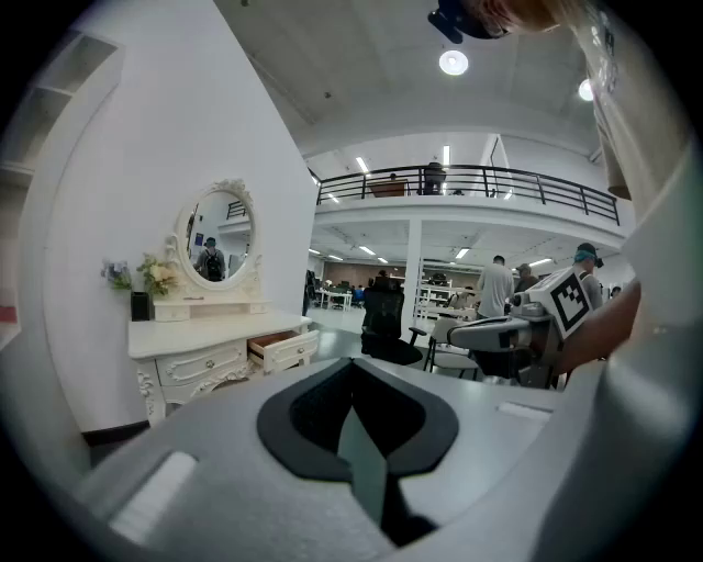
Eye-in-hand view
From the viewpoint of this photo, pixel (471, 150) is 357 centimeters away.
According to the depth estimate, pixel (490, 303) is 210 centimeters from the camera.
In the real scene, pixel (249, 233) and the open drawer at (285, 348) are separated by 88 centimeters, point to point.
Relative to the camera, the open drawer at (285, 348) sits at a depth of 74 centimeters.
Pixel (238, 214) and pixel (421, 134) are 530 centimeters apart.
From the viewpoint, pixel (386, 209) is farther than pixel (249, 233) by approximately 230 centimeters.
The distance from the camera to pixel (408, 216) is 318 centimeters.
